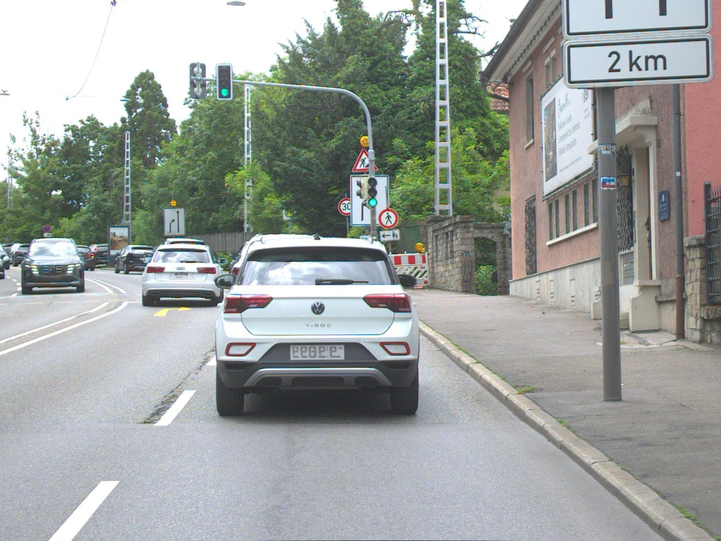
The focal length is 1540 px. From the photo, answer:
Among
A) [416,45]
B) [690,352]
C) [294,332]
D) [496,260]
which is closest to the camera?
[294,332]

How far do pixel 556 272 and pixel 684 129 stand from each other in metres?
11.6

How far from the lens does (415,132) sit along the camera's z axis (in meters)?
54.0

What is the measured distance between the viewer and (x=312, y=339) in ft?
40.7

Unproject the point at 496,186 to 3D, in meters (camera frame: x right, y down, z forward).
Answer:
(4.47, -2.73, 50.66)

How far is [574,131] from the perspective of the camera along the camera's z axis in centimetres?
3015

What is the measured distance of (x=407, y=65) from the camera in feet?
183

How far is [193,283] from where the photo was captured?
115ft

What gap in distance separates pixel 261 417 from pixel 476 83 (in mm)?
42914

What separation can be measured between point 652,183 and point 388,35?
32585mm

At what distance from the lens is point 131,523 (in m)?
8.34

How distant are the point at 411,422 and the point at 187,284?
73.9 ft

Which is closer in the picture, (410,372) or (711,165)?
(410,372)

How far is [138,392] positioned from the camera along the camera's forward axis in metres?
15.5

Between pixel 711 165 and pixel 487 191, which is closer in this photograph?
pixel 711 165

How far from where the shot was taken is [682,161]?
21.2 m

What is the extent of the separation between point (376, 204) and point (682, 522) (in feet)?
136

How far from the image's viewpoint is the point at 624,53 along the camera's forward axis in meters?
12.9

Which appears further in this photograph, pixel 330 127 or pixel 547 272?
pixel 330 127

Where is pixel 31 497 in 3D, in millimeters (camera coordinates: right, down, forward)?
(-1968, 1351, 9260)

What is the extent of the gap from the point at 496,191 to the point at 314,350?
3881 cm

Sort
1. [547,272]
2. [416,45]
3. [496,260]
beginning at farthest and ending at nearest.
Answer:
[416,45] → [496,260] → [547,272]

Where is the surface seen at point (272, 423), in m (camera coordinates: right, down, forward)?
(-0.74, 1.28, 13.05)
